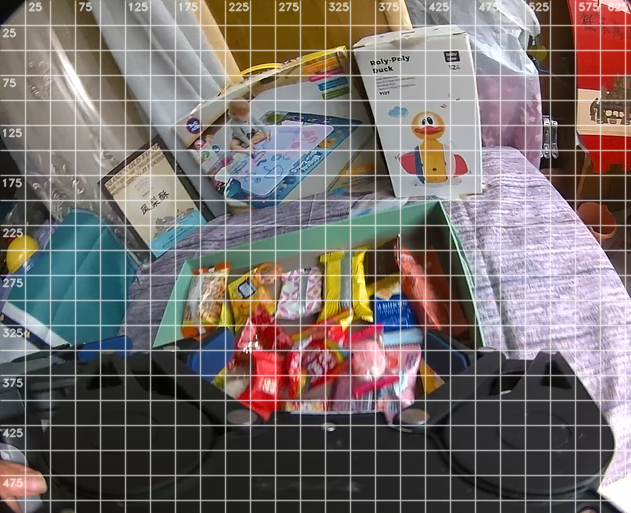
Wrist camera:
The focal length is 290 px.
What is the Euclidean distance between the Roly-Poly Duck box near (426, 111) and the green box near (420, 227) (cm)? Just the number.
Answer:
14.7
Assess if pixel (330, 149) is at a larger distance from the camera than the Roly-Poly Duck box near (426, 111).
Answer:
yes
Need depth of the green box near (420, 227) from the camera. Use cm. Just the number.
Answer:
34.5
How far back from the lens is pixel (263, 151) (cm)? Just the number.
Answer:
45.1
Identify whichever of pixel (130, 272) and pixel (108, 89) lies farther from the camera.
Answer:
pixel (130, 272)
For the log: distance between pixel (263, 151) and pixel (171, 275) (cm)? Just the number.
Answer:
29.1
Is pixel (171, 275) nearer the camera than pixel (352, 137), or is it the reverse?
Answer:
pixel (352, 137)
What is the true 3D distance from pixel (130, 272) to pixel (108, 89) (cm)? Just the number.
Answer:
41.6
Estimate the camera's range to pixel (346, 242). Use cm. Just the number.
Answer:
37.4
